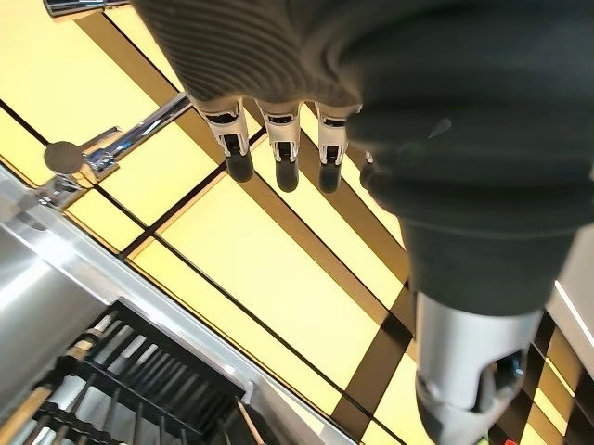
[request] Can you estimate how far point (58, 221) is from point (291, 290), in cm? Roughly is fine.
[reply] 72
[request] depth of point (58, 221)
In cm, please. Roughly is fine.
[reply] 43
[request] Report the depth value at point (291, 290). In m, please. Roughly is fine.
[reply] 1.04
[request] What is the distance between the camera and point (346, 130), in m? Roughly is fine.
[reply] 0.06
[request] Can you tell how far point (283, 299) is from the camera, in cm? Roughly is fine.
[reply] 102
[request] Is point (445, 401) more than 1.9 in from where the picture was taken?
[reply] yes
